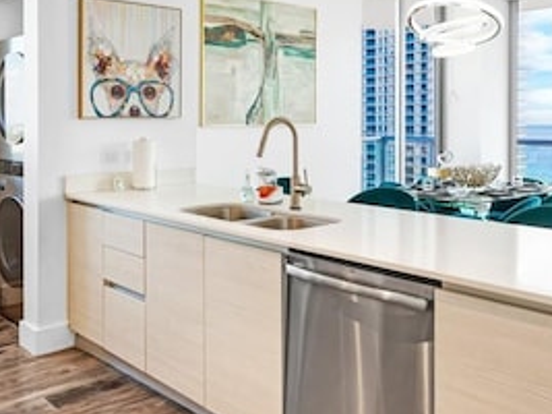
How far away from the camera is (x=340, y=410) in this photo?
84.8 inches

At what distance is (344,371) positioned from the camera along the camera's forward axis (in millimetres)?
2114

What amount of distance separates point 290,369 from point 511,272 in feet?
2.81

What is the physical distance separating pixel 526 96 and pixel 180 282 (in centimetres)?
557

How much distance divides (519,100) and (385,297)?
5832 mm

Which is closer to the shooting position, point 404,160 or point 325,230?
point 325,230

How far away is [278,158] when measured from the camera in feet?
16.4

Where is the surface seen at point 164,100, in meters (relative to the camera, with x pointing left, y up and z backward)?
(0.69, 0.66, -3.77)

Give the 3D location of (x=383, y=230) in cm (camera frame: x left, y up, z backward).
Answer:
(-37, -7, -235)

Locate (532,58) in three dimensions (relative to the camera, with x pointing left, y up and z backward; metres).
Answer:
(-2.70, 1.61, -6.96)

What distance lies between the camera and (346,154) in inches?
223

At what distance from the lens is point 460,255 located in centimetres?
197

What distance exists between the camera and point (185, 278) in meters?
2.67

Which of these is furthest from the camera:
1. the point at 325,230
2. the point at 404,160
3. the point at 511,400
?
the point at 404,160

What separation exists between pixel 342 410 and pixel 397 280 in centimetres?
50

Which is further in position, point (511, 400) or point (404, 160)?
point (404, 160)

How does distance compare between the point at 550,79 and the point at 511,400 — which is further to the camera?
the point at 550,79

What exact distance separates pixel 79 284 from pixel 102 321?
283mm

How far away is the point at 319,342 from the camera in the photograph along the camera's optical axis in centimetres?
217

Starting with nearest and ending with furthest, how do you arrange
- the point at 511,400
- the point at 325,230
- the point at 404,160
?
1. the point at 511,400
2. the point at 325,230
3. the point at 404,160

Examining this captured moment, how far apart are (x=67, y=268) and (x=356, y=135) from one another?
10.1ft

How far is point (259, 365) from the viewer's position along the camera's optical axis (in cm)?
240

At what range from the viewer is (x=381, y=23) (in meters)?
6.09
